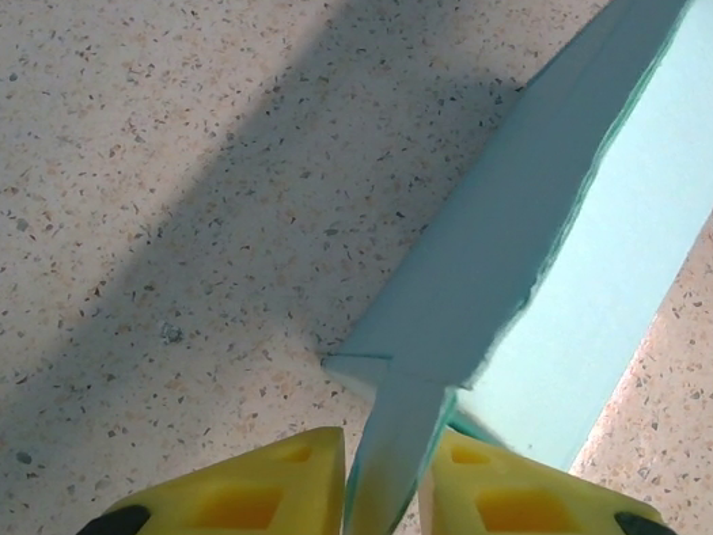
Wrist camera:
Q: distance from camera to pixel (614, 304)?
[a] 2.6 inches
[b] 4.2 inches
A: [b] 4.2 inches
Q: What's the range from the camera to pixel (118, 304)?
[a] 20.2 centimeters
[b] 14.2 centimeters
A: [a] 20.2 centimeters
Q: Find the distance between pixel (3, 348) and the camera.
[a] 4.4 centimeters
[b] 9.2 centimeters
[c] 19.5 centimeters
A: [c] 19.5 centimeters
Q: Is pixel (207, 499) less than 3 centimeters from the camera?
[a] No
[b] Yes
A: [a] No
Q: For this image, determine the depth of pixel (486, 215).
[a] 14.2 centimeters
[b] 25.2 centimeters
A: [a] 14.2 centimeters
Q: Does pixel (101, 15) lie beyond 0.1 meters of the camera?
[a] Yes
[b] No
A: [a] Yes
